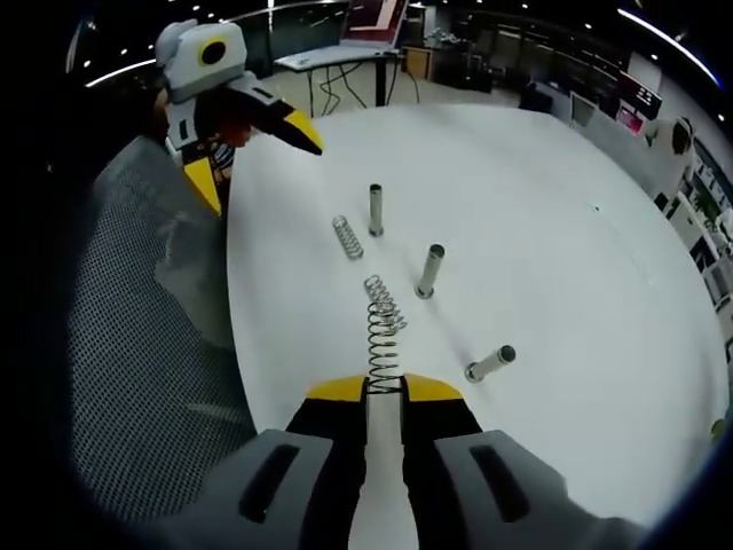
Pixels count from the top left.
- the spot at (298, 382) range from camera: 171 millimetres
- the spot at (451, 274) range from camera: 227 millimetres
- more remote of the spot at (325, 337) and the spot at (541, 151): The spot at (541, 151)
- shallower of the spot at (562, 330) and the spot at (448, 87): The spot at (562, 330)
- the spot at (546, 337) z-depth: 185 millimetres
